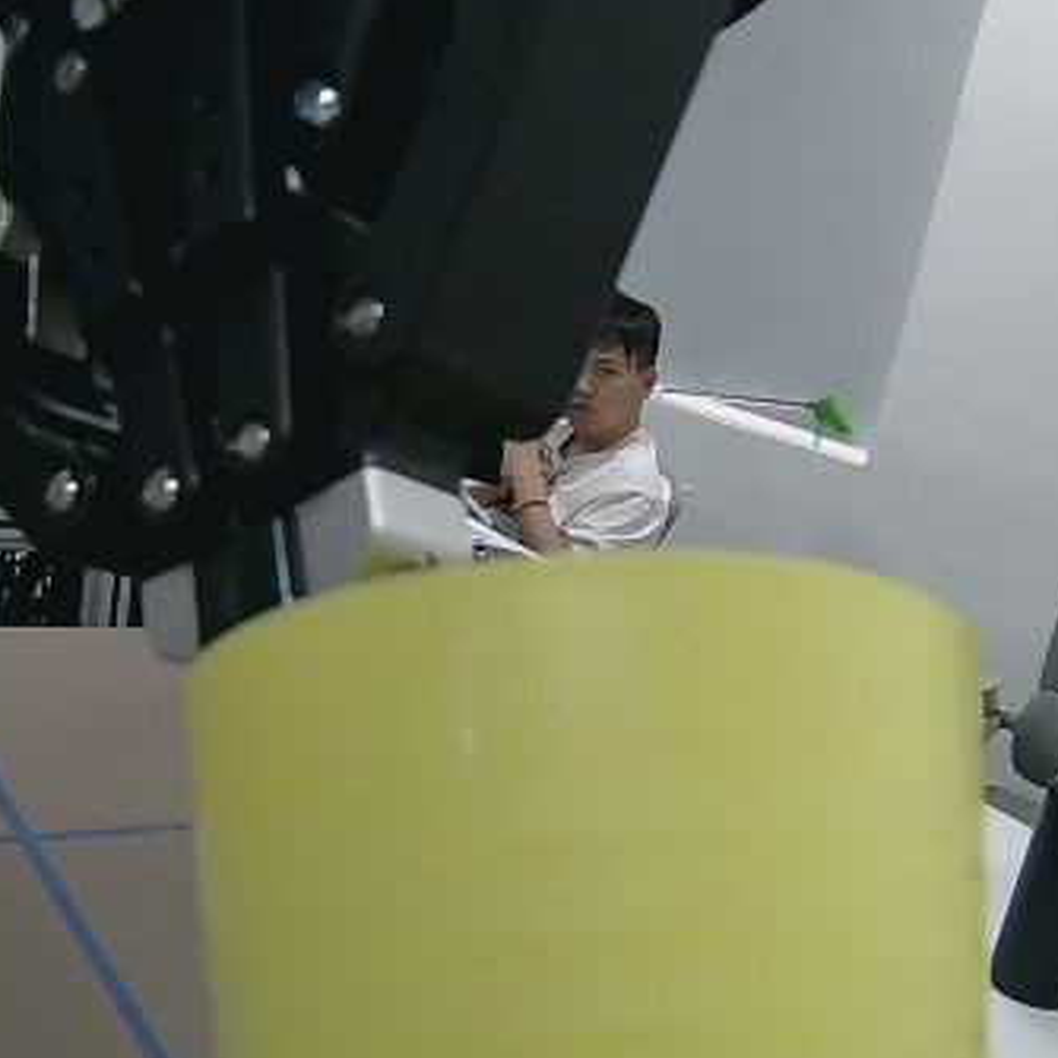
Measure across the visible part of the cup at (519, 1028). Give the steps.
Physical size ≈ 7.7 cm
Opposite edges: (216, 1038), (986, 1015)
Size in the image = √((986 - 216)² + (1038 - 1015)²) = 770 px
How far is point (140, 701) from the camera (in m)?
1.151
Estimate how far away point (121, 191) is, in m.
0.210
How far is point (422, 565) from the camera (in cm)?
18.3
